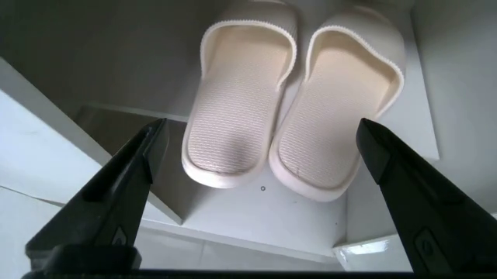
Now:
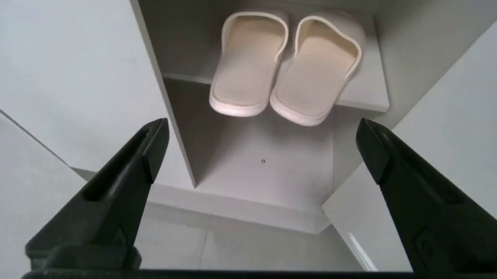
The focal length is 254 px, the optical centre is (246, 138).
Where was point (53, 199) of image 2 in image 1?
[24, 223]
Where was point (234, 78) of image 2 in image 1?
[218, 122]
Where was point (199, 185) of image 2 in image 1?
[184, 222]
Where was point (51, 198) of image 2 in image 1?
[22, 221]
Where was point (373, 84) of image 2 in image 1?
[419, 127]
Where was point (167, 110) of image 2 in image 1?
hidden
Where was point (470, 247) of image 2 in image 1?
on the gripper
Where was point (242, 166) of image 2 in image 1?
[237, 196]
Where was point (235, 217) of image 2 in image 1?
[231, 244]
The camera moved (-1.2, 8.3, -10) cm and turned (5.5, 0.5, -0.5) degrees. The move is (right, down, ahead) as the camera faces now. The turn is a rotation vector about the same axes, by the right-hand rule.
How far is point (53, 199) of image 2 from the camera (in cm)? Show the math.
Same point in image 1: (24, 223)
Lens distortion: small
Without the rotation = (24, 223) rotated by (-5.5, -0.5, 0.5) degrees = (11, 250)
Disparity in y = 250 − 199 = 51 px
Pixels from centre = 250 − 138 = 112 px
Depth = (focal length × move down − pixels from centre × move ahead) / disparity = (254 × 8.3 − 112 × (-10)) / 51 = (2108.2 − (-1120)) / 51 = 3228.2 / 51 = 63.3 cm
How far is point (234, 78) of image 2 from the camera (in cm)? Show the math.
Same point in image 1: (218, 122)
Lens distortion: small
Without the rotation = (218, 122) rotated by (-5.5, -0.5, 0.5) degrees = (216, 146)
Disparity in y = 146 − 78 = 68 px
Pixels from centre = 146 − 138 = 8 px
Depth = (focal length × move down − pixels from centre × move ahead) / disparity = (254 × 8.3 − 8 × (-10)) / 68 = (2108.2 − (-80)) / 68 = 2188.2 / 68 = 32.2 cm
